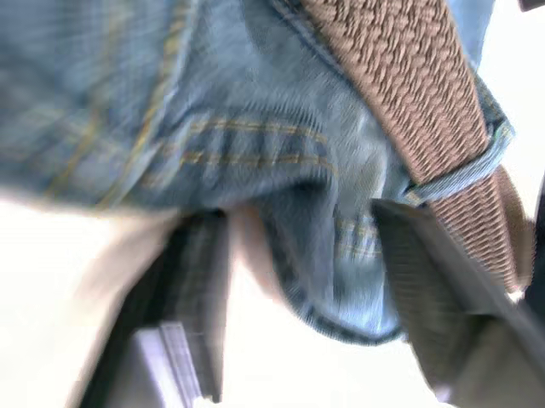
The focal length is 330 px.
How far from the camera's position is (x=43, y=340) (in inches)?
2.91

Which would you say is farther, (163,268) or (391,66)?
(391,66)

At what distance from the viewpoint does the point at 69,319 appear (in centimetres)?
7.6

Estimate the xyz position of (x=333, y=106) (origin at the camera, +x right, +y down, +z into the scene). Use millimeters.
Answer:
(20, -31, 111)

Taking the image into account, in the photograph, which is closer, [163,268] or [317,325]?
[163,268]

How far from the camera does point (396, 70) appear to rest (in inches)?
4.53

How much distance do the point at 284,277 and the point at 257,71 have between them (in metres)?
0.064

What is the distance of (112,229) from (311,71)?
71mm

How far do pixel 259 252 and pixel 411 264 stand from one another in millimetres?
48

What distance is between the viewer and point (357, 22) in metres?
0.099

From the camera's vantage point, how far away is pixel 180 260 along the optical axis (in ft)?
0.220

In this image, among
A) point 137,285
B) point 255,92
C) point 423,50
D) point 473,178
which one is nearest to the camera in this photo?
point 137,285

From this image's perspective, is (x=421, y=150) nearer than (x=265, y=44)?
No

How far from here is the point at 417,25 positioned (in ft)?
0.348

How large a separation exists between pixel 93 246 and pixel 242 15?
7.0 centimetres

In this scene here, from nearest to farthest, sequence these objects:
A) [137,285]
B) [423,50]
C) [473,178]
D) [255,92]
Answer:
[137,285]
[255,92]
[423,50]
[473,178]

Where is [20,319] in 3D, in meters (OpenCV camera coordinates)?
(-0.055, 0.026, 0.071)

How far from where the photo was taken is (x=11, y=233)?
68mm

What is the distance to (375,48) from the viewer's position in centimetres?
10.8

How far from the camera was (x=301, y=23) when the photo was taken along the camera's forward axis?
3.78 inches

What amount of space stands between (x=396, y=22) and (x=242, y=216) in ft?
0.252

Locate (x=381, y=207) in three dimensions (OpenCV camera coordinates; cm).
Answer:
(2.8, 0.2, 8.7)

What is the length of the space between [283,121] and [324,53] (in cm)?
3.3
